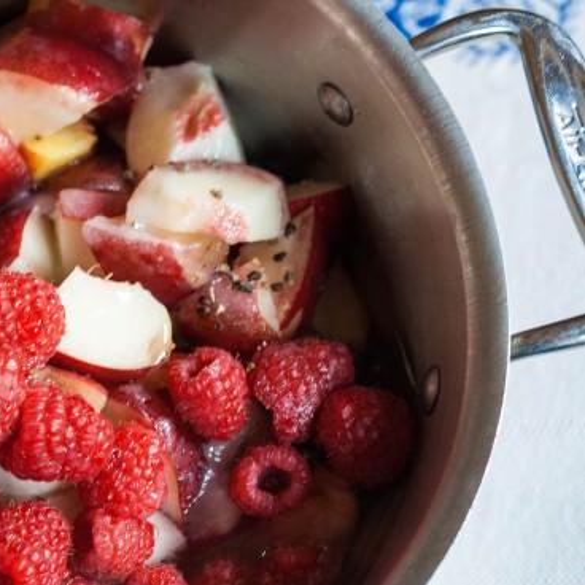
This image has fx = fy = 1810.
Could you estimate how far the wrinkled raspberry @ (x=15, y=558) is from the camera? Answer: 35.0 cm
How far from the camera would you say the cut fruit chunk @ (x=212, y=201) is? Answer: 40.3 cm
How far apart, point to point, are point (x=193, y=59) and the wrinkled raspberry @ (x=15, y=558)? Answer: 14.7 cm
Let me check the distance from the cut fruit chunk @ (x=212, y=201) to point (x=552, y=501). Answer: 12.7 cm
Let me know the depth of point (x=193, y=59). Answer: 43.8 cm
